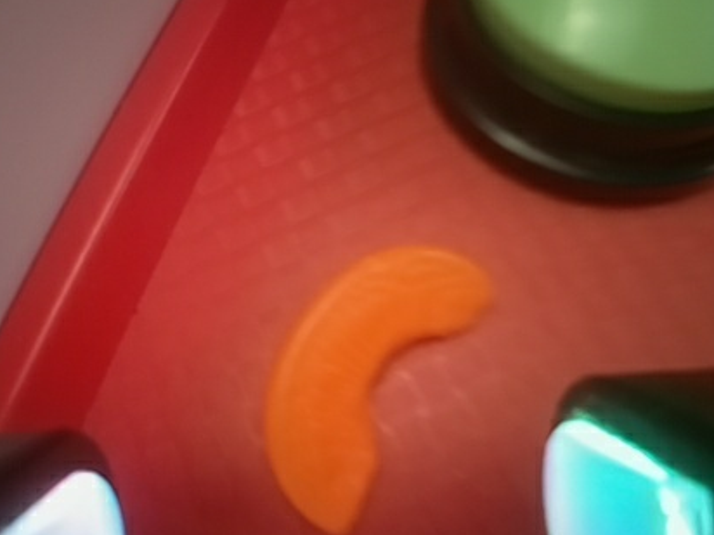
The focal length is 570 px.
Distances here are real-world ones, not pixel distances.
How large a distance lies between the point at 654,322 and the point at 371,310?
0.06 meters

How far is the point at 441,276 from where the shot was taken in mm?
126

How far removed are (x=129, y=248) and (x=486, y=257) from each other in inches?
3.16

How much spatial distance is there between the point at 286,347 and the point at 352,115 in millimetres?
60

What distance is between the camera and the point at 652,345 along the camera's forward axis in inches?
4.92

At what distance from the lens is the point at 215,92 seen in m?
0.14

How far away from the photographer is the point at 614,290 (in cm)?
12.9

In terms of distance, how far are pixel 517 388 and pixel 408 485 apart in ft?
0.10

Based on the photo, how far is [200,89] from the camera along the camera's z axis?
133 mm

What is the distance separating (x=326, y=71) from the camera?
0.480 feet

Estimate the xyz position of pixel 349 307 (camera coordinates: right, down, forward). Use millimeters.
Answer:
(-2, 8, 122)

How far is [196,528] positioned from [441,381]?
60 millimetres

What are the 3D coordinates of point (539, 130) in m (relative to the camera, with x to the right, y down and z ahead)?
(0.038, -0.029, 0.119)

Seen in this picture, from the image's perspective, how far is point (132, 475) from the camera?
0.391 ft

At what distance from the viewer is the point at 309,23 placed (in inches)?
5.92

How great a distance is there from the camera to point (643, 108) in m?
0.11

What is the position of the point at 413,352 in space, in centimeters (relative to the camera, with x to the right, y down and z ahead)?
(1.2, 1.9, 12.5)
